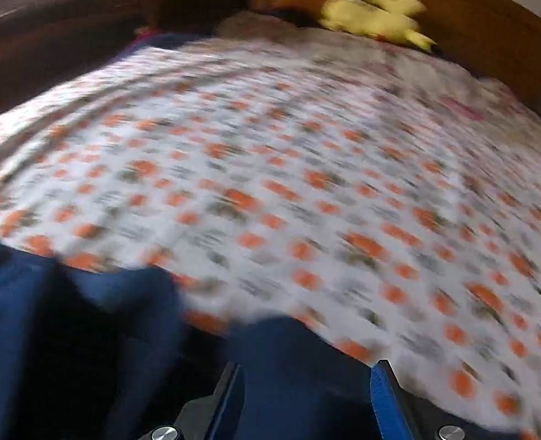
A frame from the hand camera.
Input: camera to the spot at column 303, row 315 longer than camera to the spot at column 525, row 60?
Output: no
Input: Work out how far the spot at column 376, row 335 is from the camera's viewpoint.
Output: about 0.245 m
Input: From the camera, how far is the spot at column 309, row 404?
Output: about 0.162 m
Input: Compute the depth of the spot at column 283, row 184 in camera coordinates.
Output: about 0.400 m
